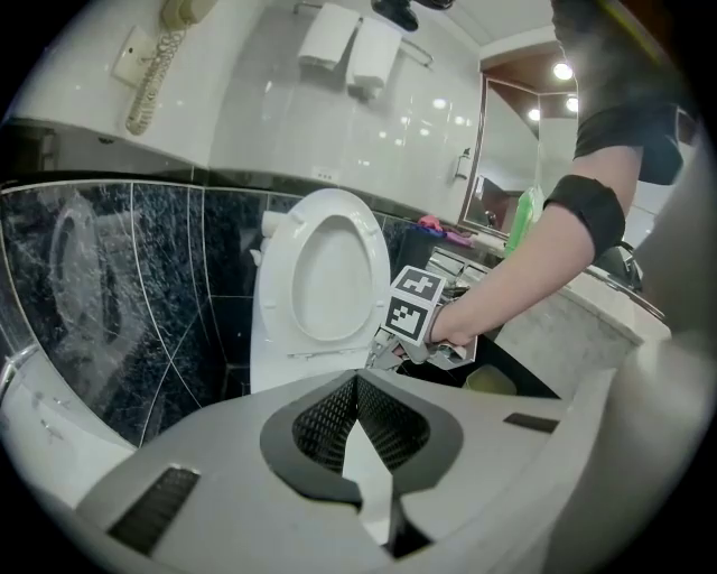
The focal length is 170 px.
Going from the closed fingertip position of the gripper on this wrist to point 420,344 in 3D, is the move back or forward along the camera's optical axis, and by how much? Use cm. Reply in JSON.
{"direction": "forward", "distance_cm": 10.6}

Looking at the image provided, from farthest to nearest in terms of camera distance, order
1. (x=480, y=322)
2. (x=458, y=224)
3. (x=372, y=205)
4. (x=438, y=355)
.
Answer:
(x=458, y=224)
(x=372, y=205)
(x=438, y=355)
(x=480, y=322)

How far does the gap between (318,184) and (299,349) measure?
535 mm

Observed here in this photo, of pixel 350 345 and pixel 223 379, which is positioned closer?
pixel 350 345

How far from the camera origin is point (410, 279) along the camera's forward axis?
22.8 cm

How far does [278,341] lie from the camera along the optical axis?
39.6 centimetres

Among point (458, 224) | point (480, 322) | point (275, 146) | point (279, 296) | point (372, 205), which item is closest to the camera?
point (480, 322)

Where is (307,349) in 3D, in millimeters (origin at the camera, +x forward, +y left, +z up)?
(432, 132, -175)

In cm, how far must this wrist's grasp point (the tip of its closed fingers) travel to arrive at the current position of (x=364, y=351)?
45.7

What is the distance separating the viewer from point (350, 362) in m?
0.487

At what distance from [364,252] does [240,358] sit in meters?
0.801

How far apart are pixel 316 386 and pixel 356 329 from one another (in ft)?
1.195

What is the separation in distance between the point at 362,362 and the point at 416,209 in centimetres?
67.8

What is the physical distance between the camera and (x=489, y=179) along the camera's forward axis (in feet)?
2.400

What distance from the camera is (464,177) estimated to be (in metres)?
0.658

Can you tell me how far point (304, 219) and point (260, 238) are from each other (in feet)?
0.909

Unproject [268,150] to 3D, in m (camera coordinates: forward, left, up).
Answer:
(0.425, 0.284, 0.431)

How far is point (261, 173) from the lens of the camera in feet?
1.473

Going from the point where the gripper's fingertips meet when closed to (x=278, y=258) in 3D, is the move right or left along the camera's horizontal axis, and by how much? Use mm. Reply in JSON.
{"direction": "left", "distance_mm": 181}

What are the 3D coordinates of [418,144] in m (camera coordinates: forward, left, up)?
(0.578, -0.265, 0.602)

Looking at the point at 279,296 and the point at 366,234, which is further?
the point at 366,234

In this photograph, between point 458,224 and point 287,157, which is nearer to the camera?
point 287,157

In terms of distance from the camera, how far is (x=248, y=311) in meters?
0.631

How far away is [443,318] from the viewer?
21.8 cm

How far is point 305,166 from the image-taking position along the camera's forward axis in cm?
49.1

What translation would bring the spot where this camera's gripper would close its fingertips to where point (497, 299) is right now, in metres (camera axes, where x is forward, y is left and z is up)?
(0.060, -0.164, 0.035)

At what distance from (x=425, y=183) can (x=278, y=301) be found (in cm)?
76.4
